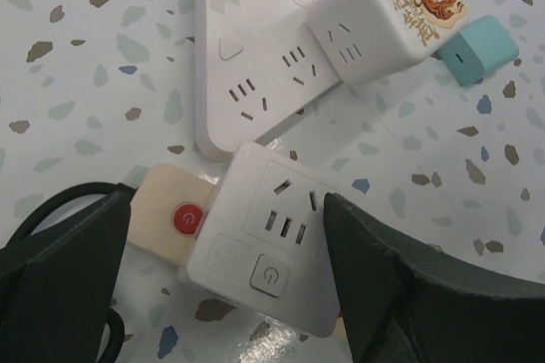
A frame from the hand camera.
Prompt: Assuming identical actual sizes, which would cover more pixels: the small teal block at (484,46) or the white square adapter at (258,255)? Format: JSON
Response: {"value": "the white square adapter"}

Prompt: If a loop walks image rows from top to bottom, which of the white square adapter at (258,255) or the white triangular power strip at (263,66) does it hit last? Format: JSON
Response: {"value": "the white square adapter"}

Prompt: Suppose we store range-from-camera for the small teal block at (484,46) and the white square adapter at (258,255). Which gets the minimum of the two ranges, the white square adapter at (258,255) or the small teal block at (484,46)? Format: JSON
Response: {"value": "the white square adapter"}

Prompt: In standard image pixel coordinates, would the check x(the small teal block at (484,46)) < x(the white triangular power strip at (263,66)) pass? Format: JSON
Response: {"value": "no"}

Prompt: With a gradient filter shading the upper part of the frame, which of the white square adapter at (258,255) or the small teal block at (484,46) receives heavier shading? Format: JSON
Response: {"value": "the small teal block"}

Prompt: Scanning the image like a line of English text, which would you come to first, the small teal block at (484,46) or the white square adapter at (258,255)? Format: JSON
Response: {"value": "the white square adapter"}

